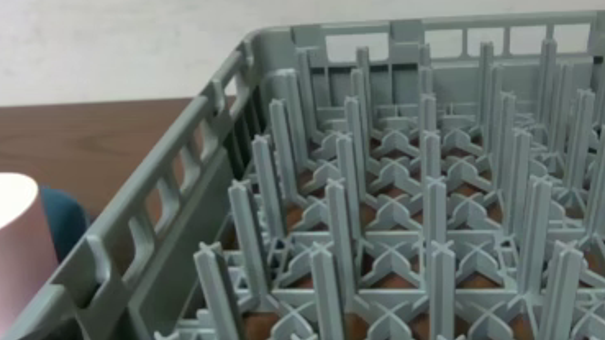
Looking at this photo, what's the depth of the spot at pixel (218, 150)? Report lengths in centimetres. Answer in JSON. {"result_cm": 39.0}
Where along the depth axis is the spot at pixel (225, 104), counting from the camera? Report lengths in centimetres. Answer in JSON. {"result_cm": 40.9}
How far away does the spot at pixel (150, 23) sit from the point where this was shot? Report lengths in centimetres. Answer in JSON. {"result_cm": 61.2}
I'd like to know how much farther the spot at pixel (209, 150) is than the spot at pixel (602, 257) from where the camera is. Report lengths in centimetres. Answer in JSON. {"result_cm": 6.3}
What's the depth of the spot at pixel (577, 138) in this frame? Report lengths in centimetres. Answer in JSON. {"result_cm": 36.3}
